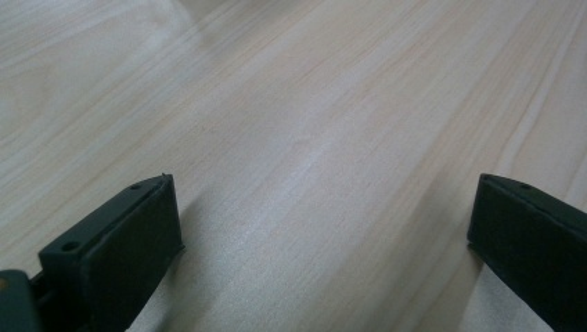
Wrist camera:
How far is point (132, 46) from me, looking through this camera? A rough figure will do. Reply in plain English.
I'd say 0.15 meters.
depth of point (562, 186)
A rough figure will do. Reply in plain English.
About 0.12 meters.
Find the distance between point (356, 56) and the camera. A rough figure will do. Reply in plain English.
The camera is 0.15 meters from point (356, 56).
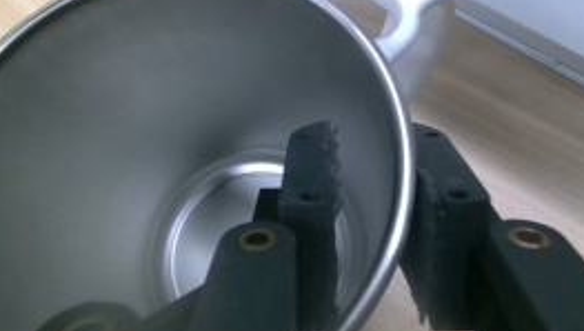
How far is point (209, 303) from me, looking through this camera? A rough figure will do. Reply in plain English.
I'd say 0.06 meters.
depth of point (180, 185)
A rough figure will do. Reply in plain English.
About 0.18 meters.
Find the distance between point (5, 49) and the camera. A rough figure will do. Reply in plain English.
The camera is 0.11 meters from point (5, 49).
